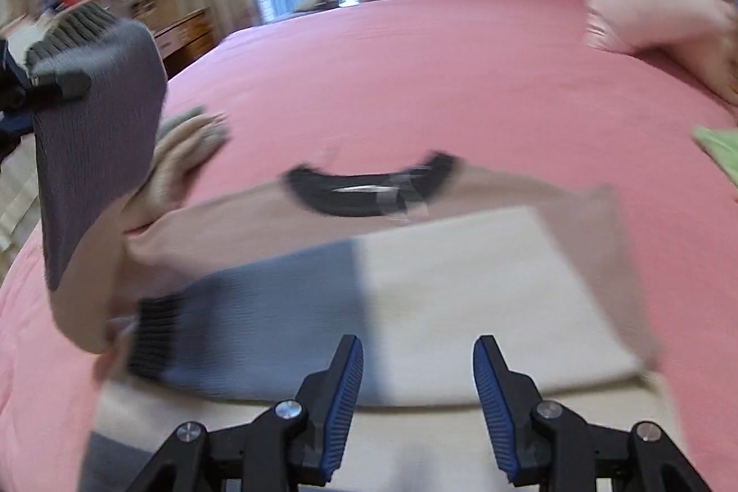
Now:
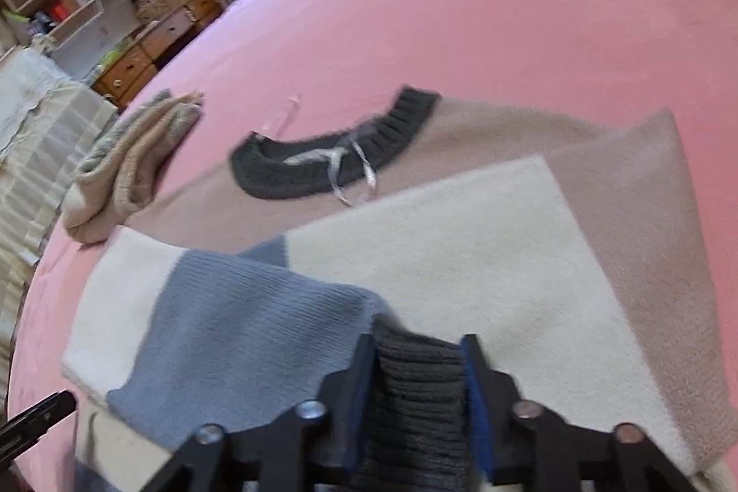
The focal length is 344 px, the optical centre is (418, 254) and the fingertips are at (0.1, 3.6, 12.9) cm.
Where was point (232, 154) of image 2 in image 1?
[284, 176]
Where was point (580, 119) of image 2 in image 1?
[557, 185]
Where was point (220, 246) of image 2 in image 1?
[291, 243]
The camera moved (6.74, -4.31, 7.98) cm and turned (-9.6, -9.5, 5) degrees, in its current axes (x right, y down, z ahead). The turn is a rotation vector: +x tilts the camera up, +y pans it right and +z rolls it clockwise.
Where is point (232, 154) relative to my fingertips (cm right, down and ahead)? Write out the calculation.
In image 1: (284, 176)
Lens distortion: too large to triangulate
Depth by eye ≈ 25.2 cm
Right of the camera ≈ -15.8 cm
Down from the camera ≈ -8.5 cm
Offset = (right, down, depth) - fingertips = (-15.8, -8.5, 25.2) - (0.1, 3.6, 12.9) = (-15.9, -12.1, 12.3) cm
Is that point where the fingertips would close? no
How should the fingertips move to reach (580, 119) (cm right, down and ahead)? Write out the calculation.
In image 1: (557, 185)
Lens distortion: too large to triangulate
Depth by eye ≈ 17.3 cm
Right of the camera ≈ 9.4 cm
Down from the camera ≈ -7.9 cm
Offset = (right, down, depth) - fingertips = (9.4, -7.9, 17.3) - (0.1, 3.6, 12.9) = (9.3, -11.5, 4.4) cm
Is that point where the fingertips would close? no
